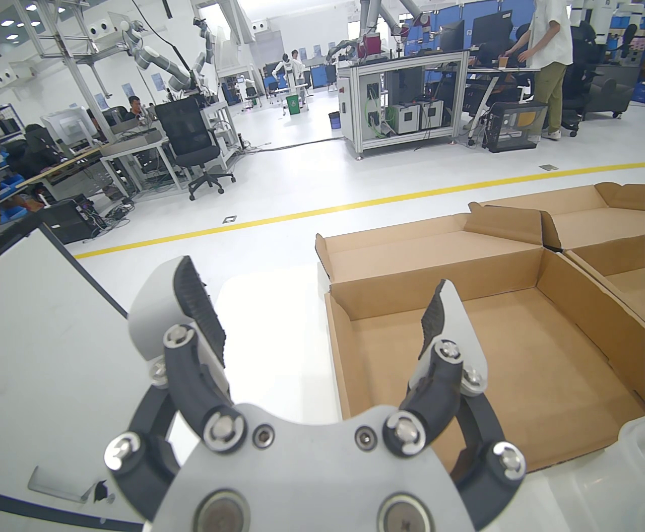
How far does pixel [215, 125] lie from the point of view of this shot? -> 341.5 cm
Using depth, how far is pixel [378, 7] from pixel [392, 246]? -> 361.5 cm
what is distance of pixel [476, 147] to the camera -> 272.2 cm
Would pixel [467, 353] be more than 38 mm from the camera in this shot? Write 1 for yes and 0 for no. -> 1
